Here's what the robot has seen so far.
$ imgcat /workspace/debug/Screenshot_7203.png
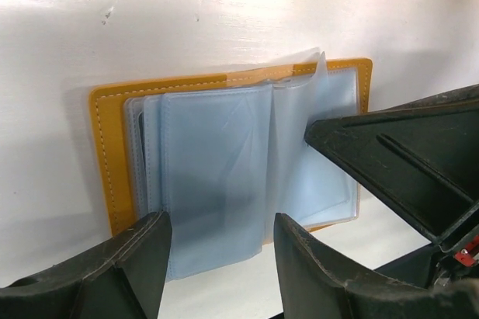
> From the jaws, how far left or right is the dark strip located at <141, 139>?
Left: 0.033 m.
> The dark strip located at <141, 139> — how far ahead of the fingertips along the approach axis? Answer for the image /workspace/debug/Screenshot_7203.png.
Around 0.021 m.
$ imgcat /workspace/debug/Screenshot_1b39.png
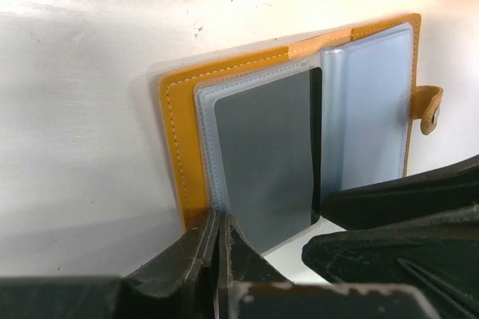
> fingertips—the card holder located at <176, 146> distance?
Around 0.039 m.
